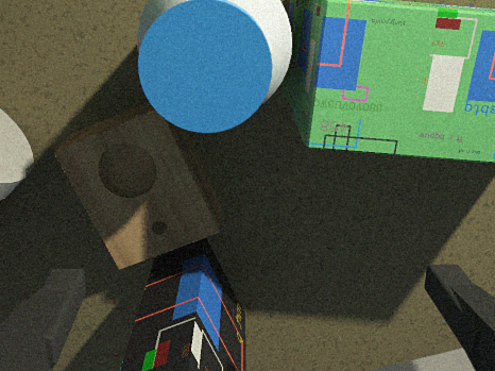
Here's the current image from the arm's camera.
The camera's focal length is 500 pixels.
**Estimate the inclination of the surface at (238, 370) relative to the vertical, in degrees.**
~0 degrees.

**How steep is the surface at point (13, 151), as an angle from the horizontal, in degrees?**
~90 degrees.

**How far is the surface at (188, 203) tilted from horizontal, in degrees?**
~0 degrees.

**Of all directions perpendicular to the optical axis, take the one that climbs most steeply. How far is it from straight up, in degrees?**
~67 degrees.

